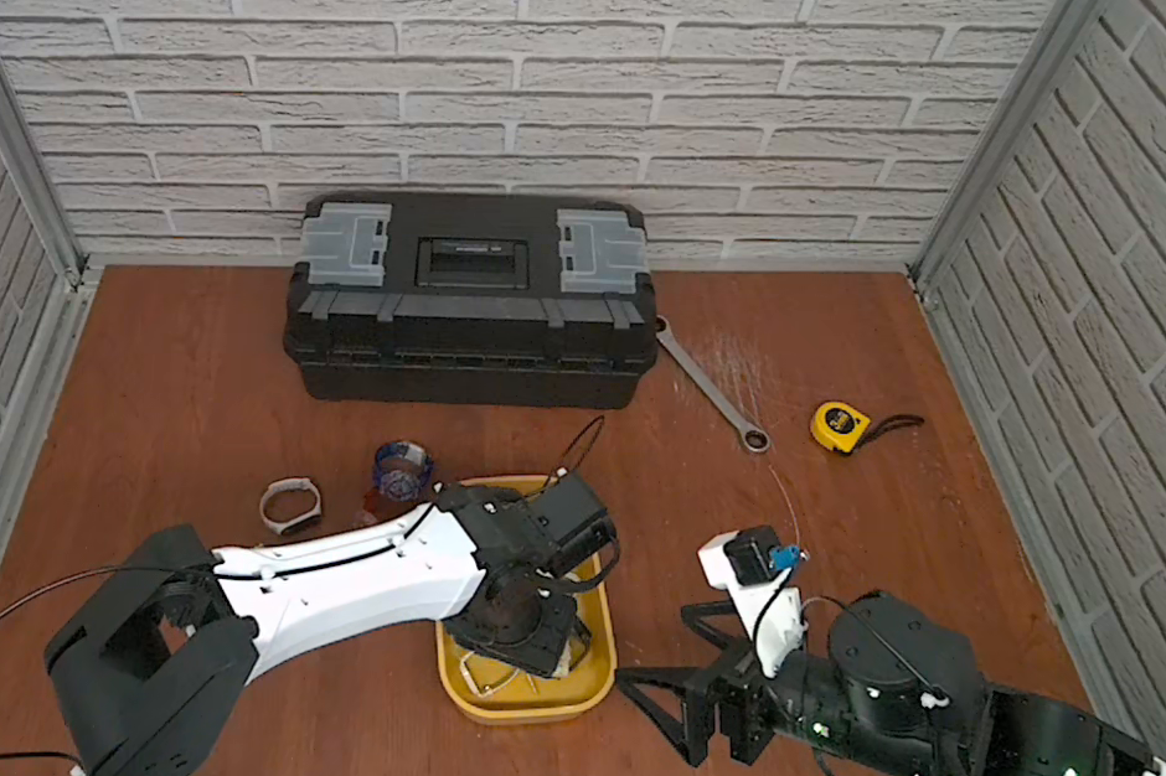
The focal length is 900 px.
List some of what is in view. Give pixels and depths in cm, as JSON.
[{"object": "silver combination wrench", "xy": [754, 439], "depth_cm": 105.4}]
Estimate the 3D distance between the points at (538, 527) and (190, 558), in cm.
28.5
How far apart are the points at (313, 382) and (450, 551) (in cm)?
54.1
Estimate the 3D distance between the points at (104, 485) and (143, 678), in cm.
57.9
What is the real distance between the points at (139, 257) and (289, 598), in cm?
89.7
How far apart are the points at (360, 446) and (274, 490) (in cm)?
11.2
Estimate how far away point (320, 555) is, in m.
0.53
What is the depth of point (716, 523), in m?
0.99
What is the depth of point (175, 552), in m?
0.48
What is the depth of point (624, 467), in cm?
103.9
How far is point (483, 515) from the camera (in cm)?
62.6
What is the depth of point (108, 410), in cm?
107.9
